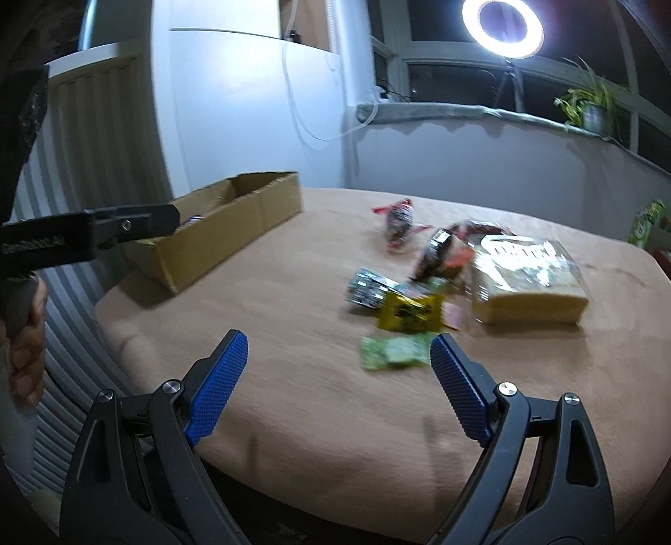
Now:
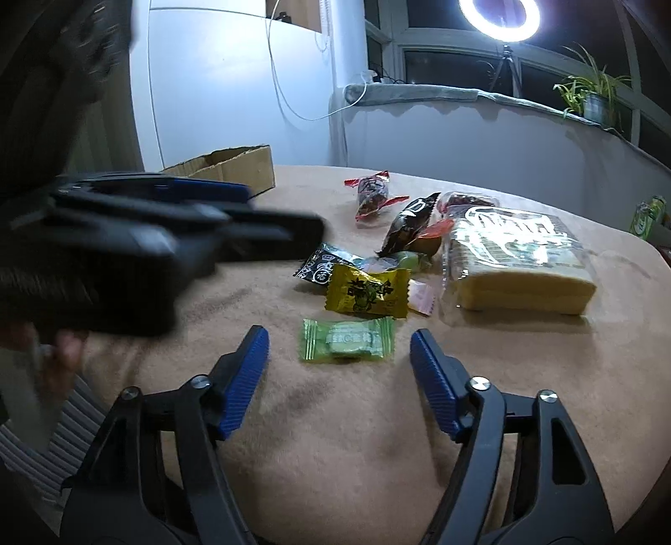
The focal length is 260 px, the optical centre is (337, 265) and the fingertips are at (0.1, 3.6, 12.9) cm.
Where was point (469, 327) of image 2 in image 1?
[488, 337]
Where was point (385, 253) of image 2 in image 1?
[418, 278]
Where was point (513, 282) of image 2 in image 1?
[523, 301]
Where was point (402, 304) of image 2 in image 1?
[437, 321]
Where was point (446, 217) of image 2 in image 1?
[466, 246]
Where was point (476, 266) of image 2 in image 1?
[494, 290]
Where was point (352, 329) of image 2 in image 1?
[402, 343]
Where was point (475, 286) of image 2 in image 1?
[493, 305]
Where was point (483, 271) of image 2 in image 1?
[500, 294]
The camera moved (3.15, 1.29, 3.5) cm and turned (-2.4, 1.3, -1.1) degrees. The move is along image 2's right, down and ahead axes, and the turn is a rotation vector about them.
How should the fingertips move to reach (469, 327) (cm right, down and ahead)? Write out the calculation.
In image 1: (488, 337)
Lens distortion: too large to triangulate
Depth by eye ~ 12.9 cm
Right of the camera ~ 7.4 cm
Down from the camera ~ 3.5 cm
Offset = (right, down, depth) - fingertips = (7.4, 3.5, 12.9) - (0.1, 3.6, 12.9) = (7.3, -0.1, 0.0) cm
Between the fingers? no
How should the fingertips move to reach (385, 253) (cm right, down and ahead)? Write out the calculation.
In image 1: (418, 278)
Lens distortion: too large to triangulate
Depth by eye ~ 18.5 cm
Right of the camera = (x - centre x) * depth / focal length = (385 - 337) * 18.5 / 260 = 3.4 cm
Down from the camera = (y - centre y) * depth / focal length = (253 - 265) * 18.5 / 260 = -0.9 cm
Offset = (right, down, depth) - fingertips = (3.4, -0.9, 18.5) - (0.1, 3.6, 12.9) = (3.3, -4.5, 5.6) cm
Between the fingers? no
